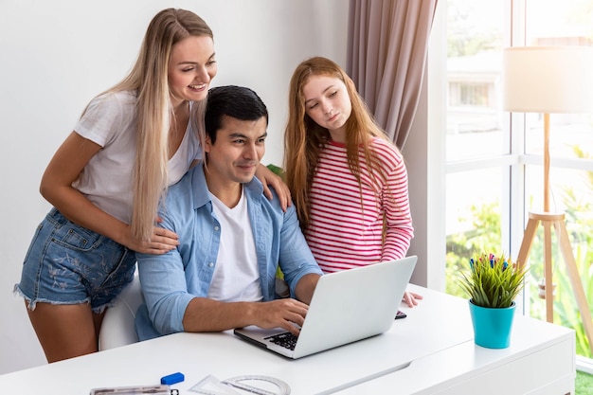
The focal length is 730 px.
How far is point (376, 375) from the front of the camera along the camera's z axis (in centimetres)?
154

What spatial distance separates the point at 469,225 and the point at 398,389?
238 centimetres

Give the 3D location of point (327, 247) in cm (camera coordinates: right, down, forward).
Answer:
(9, 15, 219)

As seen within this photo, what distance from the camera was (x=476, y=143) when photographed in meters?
3.65

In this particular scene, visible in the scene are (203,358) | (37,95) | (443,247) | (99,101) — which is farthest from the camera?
(443,247)

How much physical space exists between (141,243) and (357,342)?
586 millimetres

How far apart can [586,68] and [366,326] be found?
5.61 feet

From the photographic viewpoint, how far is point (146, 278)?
1.83 meters

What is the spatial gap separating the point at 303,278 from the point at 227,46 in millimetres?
1274

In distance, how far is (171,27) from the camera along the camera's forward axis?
190cm

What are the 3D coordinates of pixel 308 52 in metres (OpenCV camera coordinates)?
(0.05, -0.64, 3.24)

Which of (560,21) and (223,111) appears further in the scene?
(560,21)

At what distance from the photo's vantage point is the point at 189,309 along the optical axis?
5.77 feet

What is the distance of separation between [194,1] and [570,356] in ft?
6.15

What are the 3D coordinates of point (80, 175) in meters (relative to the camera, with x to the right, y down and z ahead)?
(-0.60, -0.06, 2.02)

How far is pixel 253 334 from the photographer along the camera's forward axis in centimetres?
173

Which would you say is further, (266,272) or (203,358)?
(266,272)

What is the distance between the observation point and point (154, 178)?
1.87 metres

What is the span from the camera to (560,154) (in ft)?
11.4

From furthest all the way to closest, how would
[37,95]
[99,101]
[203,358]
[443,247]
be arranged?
1. [443,247]
2. [37,95]
3. [99,101]
4. [203,358]

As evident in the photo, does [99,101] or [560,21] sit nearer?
[99,101]

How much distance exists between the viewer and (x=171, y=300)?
5.82ft

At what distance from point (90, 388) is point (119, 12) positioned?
5.30 ft
